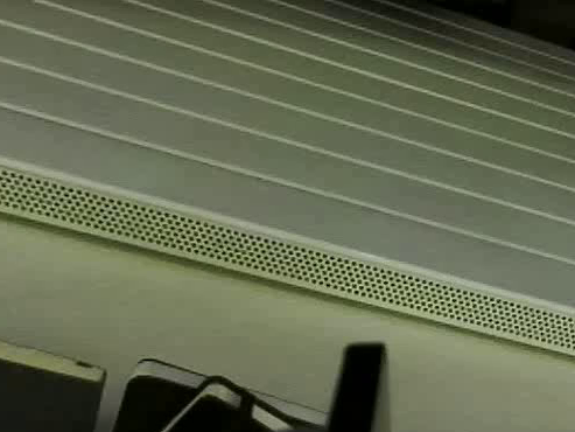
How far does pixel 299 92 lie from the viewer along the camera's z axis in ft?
2.642

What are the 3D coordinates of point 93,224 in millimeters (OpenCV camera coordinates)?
(-121, 7, 588)

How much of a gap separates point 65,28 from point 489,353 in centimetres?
45.7

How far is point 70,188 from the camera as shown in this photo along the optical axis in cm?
58.6

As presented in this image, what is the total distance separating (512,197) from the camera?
724 millimetres

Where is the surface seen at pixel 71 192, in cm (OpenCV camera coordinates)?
(-13.3, -1.4, 58.6)

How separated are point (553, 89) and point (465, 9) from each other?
0.280 meters

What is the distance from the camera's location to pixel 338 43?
3.128ft

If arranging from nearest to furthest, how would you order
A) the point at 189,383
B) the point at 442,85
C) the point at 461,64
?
1. the point at 189,383
2. the point at 442,85
3. the point at 461,64

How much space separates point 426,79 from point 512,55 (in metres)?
0.232

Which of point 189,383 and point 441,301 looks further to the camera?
point 441,301

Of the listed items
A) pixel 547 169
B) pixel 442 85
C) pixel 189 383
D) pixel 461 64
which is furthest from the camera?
pixel 461 64

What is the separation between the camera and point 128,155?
0.627 m

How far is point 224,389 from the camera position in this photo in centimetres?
39.5

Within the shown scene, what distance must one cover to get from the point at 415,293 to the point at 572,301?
116mm

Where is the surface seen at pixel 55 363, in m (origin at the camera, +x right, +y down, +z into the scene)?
(-0.103, 0.068, 0.414)

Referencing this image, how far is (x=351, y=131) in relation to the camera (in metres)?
0.758

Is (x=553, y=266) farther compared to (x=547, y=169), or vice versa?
(x=547, y=169)

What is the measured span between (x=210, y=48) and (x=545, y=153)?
334 millimetres

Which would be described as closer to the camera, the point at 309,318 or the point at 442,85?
the point at 309,318

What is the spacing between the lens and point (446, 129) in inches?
32.22

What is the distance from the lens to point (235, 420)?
39.3 centimetres

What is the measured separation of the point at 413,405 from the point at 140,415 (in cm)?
18.8
